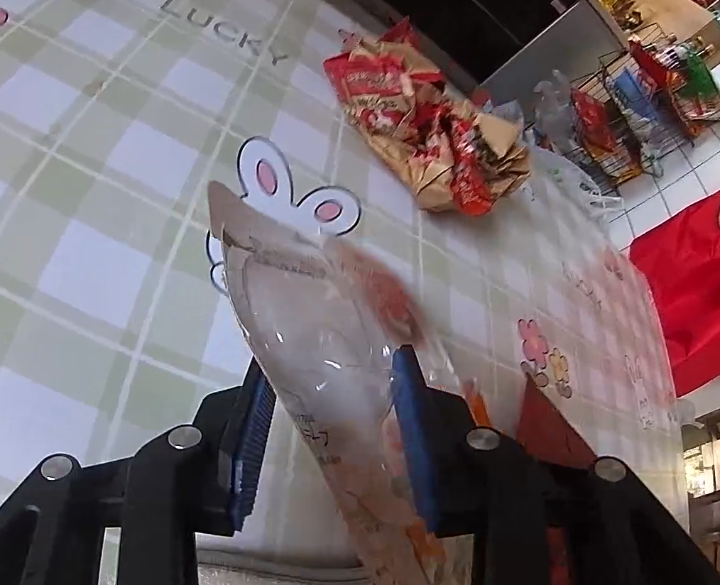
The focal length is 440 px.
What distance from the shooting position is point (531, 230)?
0.39 m

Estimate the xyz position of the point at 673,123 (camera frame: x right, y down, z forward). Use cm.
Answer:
(111.0, -54.1, 115.1)

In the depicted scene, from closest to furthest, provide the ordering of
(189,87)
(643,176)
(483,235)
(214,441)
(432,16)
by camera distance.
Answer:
(214,441) → (189,87) → (483,235) → (643,176) → (432,16)

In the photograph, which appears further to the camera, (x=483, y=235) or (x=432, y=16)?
(x=432, y=16)

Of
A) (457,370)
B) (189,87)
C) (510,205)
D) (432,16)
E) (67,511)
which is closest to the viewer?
(67,511)

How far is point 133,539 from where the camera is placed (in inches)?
2.08

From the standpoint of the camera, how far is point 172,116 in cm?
18.2

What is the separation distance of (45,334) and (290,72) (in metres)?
0.22

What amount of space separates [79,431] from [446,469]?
0.11m

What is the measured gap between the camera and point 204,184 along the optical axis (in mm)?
181

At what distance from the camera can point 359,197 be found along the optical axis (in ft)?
0.81

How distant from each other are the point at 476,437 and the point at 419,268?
175mm

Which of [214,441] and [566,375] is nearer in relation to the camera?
[214,441]

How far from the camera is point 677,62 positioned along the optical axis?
3.358ft

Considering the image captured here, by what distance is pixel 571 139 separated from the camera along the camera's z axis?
135.0cm

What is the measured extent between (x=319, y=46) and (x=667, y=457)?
633 mm

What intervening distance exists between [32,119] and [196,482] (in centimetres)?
16.2

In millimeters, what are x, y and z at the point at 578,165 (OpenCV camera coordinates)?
(776, -425, 1356)

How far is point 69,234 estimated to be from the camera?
0.437ft

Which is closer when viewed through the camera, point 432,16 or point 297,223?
point 297,223

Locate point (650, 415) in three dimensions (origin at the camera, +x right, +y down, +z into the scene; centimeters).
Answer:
(36.6, 16.5, 44.7)

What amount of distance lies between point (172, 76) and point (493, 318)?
0.803ft

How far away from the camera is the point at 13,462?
0.309ft
